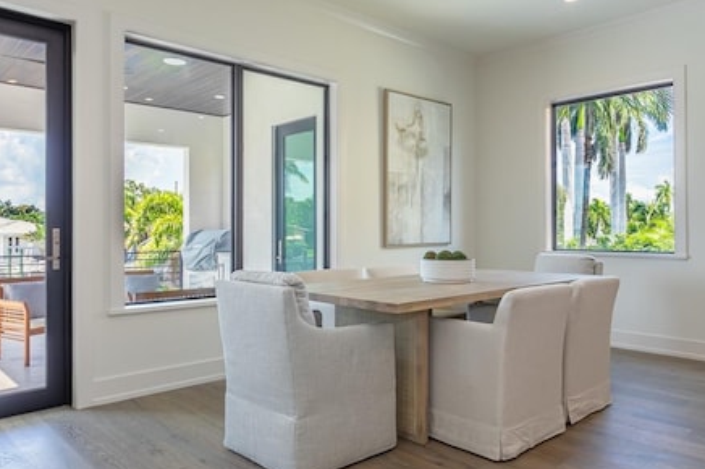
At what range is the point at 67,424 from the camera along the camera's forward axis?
300 centimetres

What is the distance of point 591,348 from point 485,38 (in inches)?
134

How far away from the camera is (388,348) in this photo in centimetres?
260

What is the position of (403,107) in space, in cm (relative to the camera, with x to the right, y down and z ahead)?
(48, -118, 514)

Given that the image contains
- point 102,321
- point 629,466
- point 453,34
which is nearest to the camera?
point 629,466

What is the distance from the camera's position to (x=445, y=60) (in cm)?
561

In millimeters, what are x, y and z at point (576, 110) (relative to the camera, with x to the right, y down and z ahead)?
(2134, -1178, 5232)

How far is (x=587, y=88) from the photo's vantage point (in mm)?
5054

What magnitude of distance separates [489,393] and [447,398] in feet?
0.83

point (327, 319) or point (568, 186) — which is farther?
point (568, 186)

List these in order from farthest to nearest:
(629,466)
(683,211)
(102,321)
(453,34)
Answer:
(453,34) → (683,211) → (102,321) → (629,466)

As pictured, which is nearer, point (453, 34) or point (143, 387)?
point (143, 387)

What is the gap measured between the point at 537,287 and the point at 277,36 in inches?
107

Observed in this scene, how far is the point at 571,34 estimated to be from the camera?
513cm

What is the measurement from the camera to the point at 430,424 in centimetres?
274

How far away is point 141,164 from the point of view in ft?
12.0

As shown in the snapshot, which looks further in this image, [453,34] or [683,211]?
[453,34]

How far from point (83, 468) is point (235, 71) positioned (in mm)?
2759

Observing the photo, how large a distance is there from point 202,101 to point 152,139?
51 cm

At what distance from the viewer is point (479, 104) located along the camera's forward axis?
593 cm

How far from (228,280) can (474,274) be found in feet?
4.95

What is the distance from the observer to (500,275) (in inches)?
135

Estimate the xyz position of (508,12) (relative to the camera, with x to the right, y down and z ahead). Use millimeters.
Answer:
(1328, -1889, 4669)
